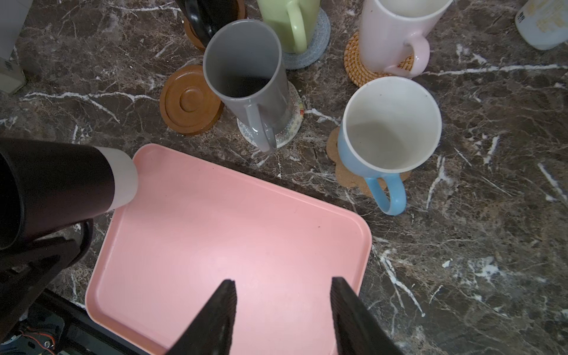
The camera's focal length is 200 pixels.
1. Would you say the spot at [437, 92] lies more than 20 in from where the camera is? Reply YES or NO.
NO
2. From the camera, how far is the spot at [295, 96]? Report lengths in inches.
Maybe 11.9 in.
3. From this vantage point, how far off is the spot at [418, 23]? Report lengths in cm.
About 19.0 cm from the camera.
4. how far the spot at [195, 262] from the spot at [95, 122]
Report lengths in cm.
About 30.1 cm apart.
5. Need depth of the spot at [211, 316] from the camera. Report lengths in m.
About 0.070 m.
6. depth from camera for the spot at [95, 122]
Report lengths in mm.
Around 358 mm.
